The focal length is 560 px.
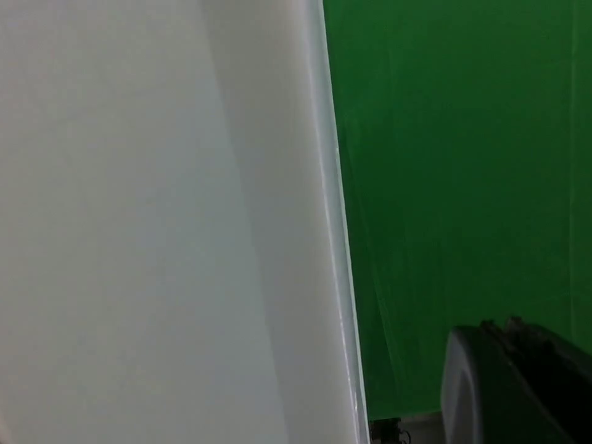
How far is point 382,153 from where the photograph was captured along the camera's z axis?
0.702m

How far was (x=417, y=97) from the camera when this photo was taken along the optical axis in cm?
67.0

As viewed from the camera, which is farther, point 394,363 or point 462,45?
point 394,363

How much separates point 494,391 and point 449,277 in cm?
71.1

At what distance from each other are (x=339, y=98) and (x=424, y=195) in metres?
0.172

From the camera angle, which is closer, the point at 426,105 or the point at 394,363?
the point at 426,105

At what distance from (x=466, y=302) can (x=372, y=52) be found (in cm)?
37.6

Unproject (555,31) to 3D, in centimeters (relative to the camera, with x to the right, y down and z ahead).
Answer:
(29.0, -21.3, 63.5)

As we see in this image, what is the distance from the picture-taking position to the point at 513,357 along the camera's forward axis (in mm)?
102

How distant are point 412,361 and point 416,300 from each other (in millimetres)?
107

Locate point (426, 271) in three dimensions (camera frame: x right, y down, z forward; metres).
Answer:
(0.181, 0.069, 0.776)

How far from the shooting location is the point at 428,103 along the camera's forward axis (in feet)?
2.212

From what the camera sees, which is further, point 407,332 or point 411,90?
point 407,332

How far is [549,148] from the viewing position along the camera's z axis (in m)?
0.695

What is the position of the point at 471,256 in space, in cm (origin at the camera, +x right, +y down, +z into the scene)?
(23.9, 4.7, 76.3)

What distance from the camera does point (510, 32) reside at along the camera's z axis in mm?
637

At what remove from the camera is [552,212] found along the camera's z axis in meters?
0.731

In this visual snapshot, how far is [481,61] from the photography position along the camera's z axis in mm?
651

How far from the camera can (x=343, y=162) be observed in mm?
707

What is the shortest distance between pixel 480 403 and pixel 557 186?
0.696 meters

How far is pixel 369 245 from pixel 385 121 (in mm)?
172
